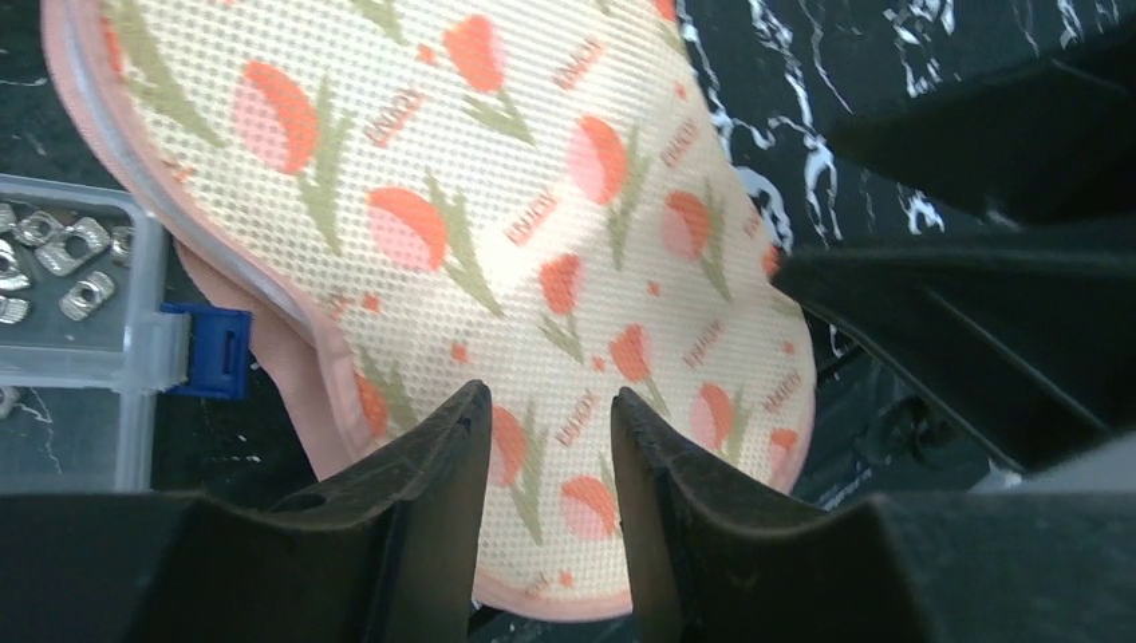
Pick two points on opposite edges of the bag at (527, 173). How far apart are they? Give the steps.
Real size ~ 18.3 cm
Endpoints: (259, 359), (688, 63)
Apparent size = sqrt((688 - 259)**2 + (359 - 63)**2) = 521 px
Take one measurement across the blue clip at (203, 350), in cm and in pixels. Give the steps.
Real size ~ 2.6 cm
Endpoints: (201, 396), (206, 305)
Apparent size = sqrt((206 - 201)**2 + (396 - 305)**2) = 91 px
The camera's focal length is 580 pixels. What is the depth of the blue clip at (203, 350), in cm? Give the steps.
Depth = focal length * real size / apparent size = 580 * 2.6 / 91 = 16.6 cm
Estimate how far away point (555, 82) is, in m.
0.192
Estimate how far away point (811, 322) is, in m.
0.294
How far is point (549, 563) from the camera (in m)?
0.207
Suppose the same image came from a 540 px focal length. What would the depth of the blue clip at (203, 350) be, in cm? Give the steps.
Depth = focal length * real size / apparent size = 540 * 2.6 / 91 = 15.4 cm
